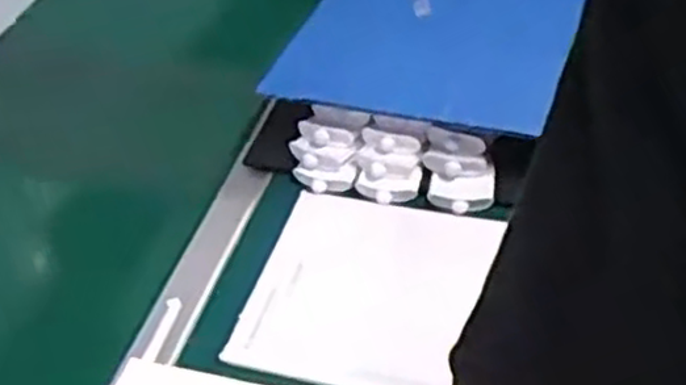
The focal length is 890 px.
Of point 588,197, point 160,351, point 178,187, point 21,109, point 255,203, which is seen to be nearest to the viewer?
point 588,197

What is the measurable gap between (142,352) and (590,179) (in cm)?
51.1

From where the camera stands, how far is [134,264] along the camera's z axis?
1252 mm

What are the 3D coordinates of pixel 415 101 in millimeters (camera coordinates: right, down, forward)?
(92, -115, 1126)

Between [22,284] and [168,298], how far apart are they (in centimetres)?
51.0

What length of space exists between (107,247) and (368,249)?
0.558 meters

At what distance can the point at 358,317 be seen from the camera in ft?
2.387

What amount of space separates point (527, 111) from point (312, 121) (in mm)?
447

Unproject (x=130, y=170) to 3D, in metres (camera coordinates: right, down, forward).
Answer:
(-0.276, -0.029, 1.154)

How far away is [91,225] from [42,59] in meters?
0.235

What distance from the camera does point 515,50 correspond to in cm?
117.6

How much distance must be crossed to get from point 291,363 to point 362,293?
0.089 meters

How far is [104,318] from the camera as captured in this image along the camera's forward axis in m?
1.272

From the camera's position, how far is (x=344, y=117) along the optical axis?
84.0 centimetres

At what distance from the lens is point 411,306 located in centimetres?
73.0

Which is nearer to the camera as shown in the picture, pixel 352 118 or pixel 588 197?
pixel 588 197

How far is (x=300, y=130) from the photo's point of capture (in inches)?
33.41

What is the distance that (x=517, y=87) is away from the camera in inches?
46.72

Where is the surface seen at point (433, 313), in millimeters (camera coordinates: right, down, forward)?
(72, 97, 724)

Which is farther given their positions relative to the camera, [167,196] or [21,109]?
[167,196]

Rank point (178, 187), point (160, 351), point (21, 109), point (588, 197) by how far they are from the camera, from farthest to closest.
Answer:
point (178, 187) → point (21, 109) → point (160, 351) → point (588, 197)

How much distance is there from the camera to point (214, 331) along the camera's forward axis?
2.377ft

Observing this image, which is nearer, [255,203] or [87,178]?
[255,203]
